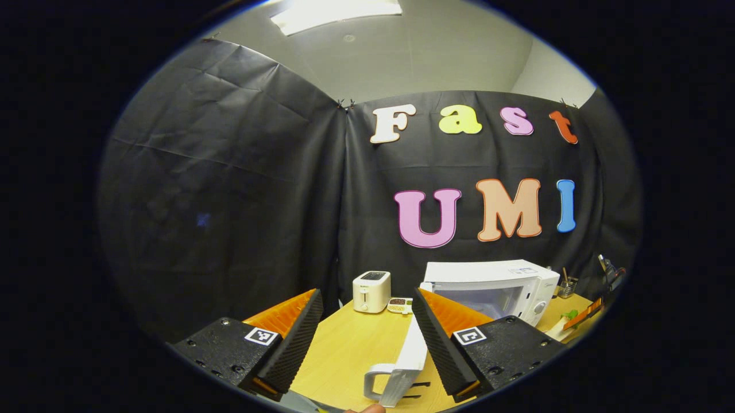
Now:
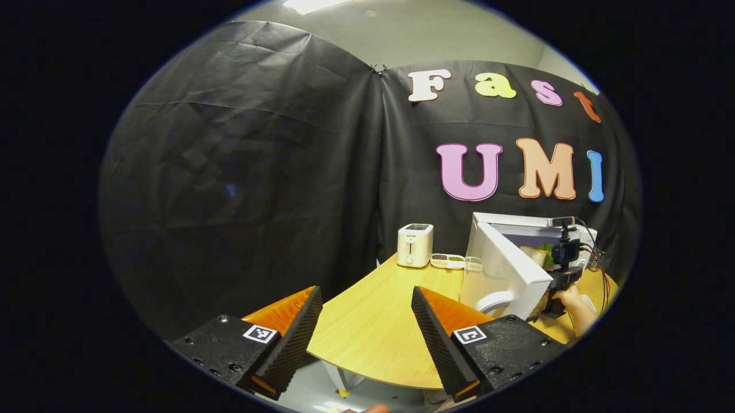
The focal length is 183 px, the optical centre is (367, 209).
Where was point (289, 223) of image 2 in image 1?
[245, 275]
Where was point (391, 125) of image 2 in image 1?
[352, 170]
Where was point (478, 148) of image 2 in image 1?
[436, 194]
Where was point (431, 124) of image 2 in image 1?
[391, 169]
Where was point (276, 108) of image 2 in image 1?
[231, 158]
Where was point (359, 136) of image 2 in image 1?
[317, 183]
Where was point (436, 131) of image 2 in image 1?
[395, 176]
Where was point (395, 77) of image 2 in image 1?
[360, 115]
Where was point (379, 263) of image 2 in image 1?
[341, 304]
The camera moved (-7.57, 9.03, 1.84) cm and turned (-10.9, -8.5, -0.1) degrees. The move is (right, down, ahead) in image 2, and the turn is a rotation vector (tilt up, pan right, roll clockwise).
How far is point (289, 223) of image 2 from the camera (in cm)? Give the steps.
In image 1: (245, 275)
Lens distortion: too large to triangulate
Estimated depth ≈ 52.0 cm
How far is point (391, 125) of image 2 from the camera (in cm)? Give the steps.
In image 1: (352, 170)
Lens distortion: too large to triangulate
Estimated depth ≈ 91.9 cm
